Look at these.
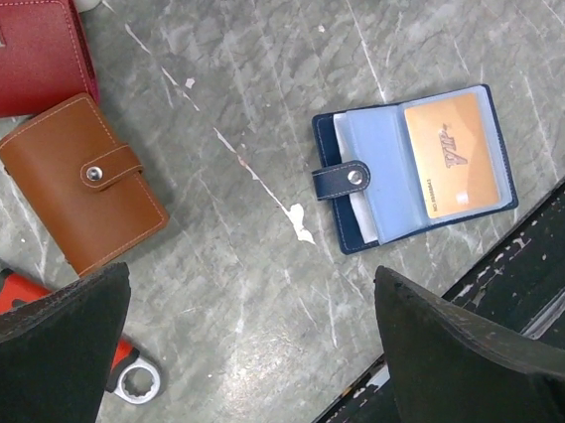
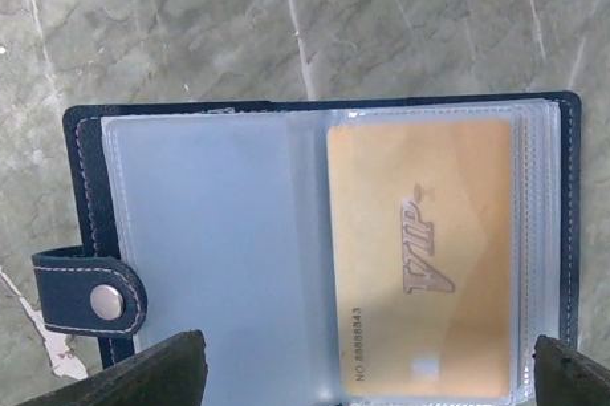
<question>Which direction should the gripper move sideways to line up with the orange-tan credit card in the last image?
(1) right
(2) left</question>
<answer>(1) right</answer>
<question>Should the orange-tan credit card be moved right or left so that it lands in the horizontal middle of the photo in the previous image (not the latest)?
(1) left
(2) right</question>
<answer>(1) left</answer>
